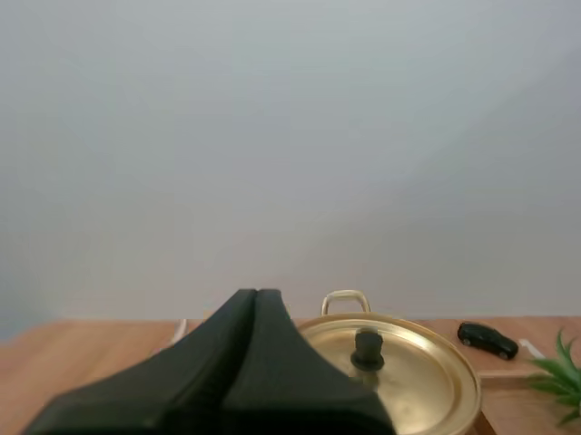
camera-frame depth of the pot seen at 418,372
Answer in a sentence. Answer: Measured from the camera, the pot seen at 418,372 is 29.0 cm away.
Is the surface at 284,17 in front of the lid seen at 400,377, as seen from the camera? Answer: no
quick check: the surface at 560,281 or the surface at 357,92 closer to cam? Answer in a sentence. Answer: Of the surface at 560,281 and the surface at 357,92, nearest the camera position is the surface at 357,92.
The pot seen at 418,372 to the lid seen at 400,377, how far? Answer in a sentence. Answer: Measured in 3D, the distance from the pot seen at 418,372 to the lid seen at 400,377 is 2.0 cm.
